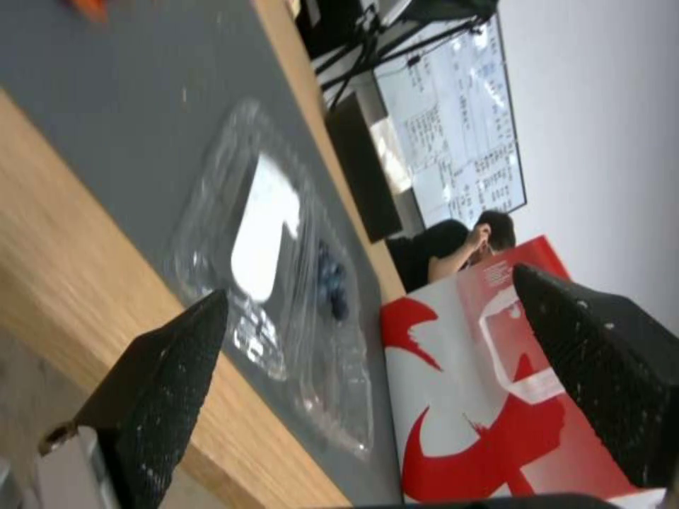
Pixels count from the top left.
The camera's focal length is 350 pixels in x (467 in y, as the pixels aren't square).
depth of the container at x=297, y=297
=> Measured from the camera, the container at x=297, y=297 is 0.324 m away.
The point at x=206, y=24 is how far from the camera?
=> The range from the camera to the point at x=206, y=24 is 0.328 m.
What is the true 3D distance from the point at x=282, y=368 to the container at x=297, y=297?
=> The vector from the point at x=282, y=368 to the container at x=297, y=297 has a length of 0.072 m.
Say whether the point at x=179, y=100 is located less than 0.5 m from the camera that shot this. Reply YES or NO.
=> YES
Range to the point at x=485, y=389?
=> The distance between the camera and the point at x=485, y=389 comes out to 0.464 m.
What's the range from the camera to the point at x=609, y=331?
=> The estimated depth of the point at x=609, y=331 from the camera is 0.077 m.
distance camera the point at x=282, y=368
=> From the lens, the point at x=282, y=368 is about 0.261 m away.
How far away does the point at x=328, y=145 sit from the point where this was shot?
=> Seen from the camera, the point at x=328, y=145 lies at a depth of 0.669 m.
